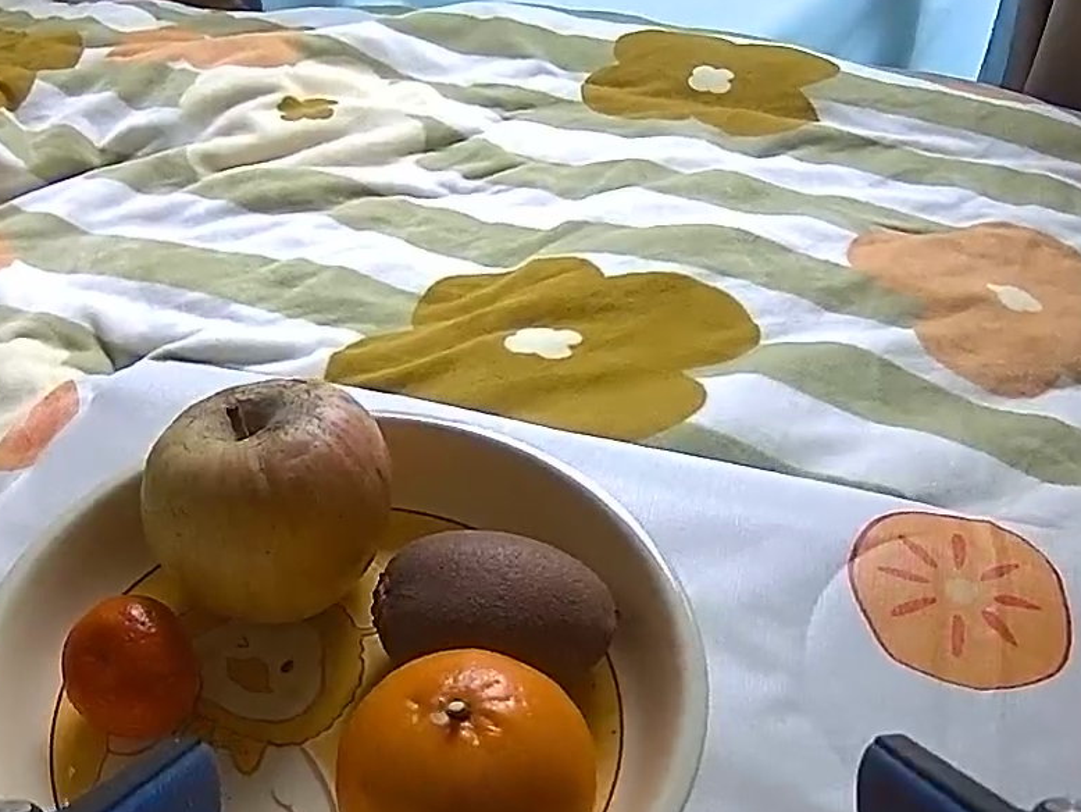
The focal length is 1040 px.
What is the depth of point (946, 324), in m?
0.76
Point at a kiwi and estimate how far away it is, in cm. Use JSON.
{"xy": [493, 601], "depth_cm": 26.7}
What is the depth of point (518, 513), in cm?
31.5
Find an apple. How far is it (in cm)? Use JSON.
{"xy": [266, 502], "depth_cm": 26.1}
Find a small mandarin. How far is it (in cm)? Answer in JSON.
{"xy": [129, 666], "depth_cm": 25.3}
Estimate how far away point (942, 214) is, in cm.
89.1
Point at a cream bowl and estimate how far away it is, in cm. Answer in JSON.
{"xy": [675, 676], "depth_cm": 26.0}
